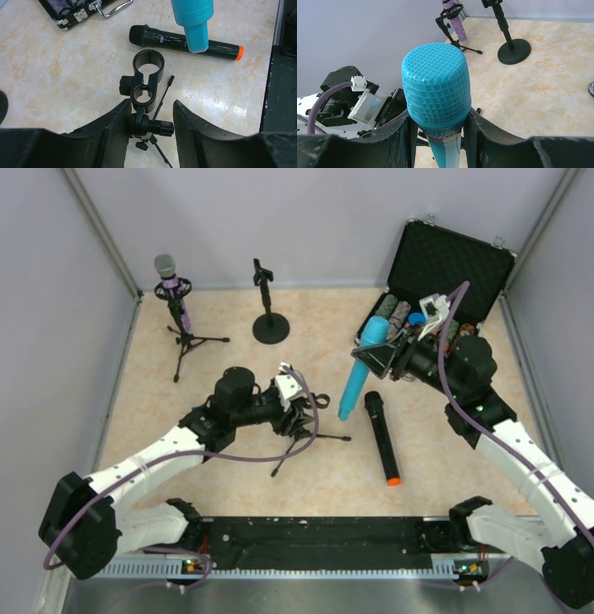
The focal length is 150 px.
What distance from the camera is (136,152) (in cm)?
28.1

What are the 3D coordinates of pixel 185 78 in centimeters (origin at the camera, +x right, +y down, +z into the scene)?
(7.3, -1.3, 32.6)

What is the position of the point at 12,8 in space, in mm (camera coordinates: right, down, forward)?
(-387, -212, 420)

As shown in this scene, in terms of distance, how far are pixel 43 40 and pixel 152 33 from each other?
0.923 feet

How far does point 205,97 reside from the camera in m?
0.310

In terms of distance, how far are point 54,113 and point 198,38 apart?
319mm

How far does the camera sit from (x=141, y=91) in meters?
0.139

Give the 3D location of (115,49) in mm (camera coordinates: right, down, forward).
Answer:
(-85, -84, 359)

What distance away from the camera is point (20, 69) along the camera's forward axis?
0.352 meters

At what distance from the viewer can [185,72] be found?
0.330 meters

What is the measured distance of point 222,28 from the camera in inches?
14.35

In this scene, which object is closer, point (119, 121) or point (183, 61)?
point (119, 121)

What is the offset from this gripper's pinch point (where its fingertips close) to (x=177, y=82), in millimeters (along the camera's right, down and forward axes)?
(58, -21, 174)

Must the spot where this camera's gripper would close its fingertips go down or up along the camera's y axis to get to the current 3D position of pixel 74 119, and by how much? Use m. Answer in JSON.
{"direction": "down", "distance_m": 0.053}

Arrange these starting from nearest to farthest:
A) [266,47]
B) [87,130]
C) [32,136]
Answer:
[32,136], [87,130], [266,47]

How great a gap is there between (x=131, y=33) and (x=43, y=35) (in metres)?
0.242

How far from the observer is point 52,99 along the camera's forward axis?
1.064ft

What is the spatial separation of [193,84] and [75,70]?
0.874 ft

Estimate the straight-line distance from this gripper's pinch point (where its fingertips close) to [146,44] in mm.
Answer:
204

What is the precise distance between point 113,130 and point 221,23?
39.2 cm

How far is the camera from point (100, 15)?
1.298ft

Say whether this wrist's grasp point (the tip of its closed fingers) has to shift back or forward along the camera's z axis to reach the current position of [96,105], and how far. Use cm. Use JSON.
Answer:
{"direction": "forward", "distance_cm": 16.6}

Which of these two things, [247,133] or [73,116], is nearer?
[247,133]

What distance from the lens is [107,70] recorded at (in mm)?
341

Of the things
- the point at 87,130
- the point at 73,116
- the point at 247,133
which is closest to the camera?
the point at 87,130

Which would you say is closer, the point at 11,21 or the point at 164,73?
the point at 164,73

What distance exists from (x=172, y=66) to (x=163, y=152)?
6.95 inches
